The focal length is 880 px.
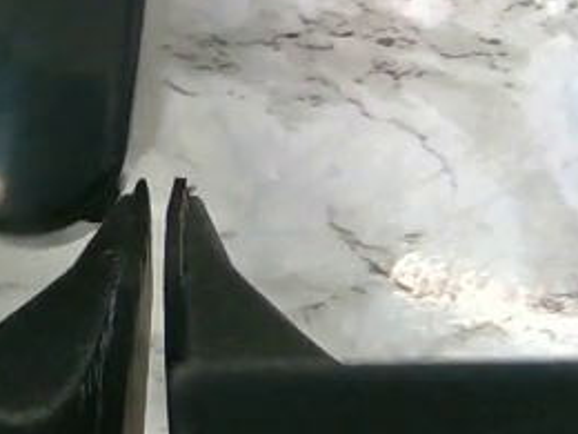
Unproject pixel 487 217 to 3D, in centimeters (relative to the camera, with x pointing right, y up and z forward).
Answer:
(4.2, 0.1, 19.3)

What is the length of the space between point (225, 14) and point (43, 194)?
0.230ft

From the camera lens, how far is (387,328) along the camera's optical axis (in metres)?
0.200

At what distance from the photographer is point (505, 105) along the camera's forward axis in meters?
0.186

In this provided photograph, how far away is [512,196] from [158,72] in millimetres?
79

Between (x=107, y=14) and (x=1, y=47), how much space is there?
0.63 inches

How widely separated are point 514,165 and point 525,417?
6.31 inches

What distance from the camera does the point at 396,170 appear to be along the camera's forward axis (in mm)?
190

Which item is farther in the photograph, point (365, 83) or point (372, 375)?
point (365, 83)

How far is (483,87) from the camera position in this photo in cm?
18.5

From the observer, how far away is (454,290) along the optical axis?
19.8cm

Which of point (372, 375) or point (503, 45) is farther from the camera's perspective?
point (503, 45)

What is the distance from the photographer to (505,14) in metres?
0.180

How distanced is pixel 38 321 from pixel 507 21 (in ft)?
0.409

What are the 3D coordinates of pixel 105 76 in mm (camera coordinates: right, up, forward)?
(-26, 20, 122)

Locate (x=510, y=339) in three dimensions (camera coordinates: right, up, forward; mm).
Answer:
(48, -26, 201)

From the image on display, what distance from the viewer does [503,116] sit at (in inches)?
7.34

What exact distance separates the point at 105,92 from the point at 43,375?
0.056 m

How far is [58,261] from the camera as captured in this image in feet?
0.638

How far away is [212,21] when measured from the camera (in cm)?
17.9
